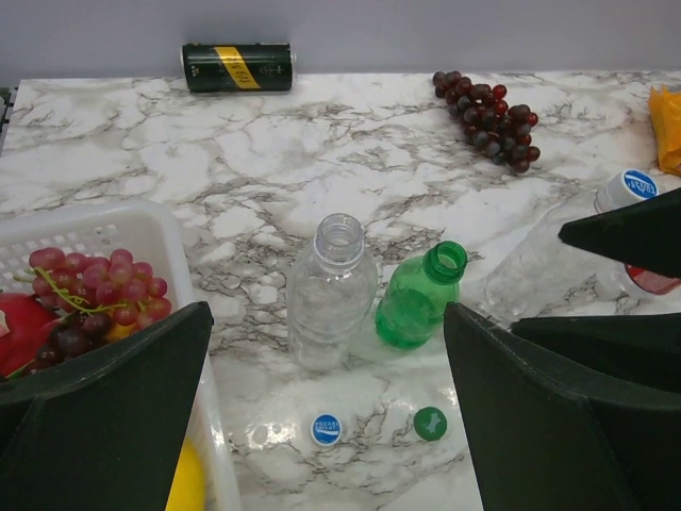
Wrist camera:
**Question:** If one person said the green cap at 429,419 is left of the white cap at 632,186 and another said the white cap at 632,186 is left of the green cap at 429,419, which claim would be wrong, the second claim or the first claim?
**Answer:** The second claim

**Question:** If the green cap at 429,419 is to end up where the white cap at 632,186 is now, must it go right or left in the camera view?
**Answer:** Right

